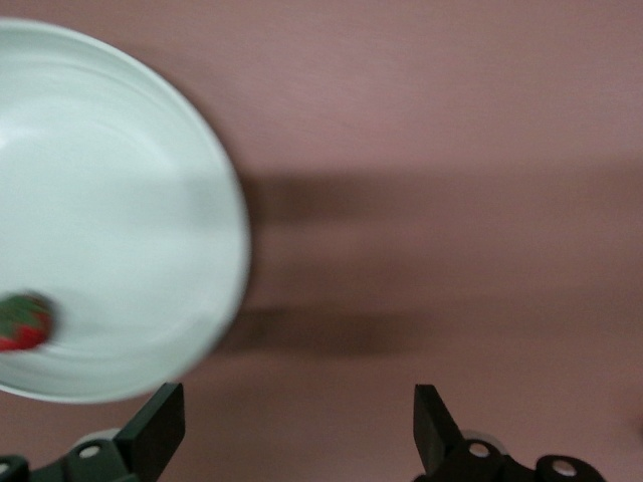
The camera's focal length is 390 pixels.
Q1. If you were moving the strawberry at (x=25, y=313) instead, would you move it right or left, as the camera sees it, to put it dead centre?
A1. Right

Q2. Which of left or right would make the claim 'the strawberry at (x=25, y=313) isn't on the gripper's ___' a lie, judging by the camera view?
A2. Left

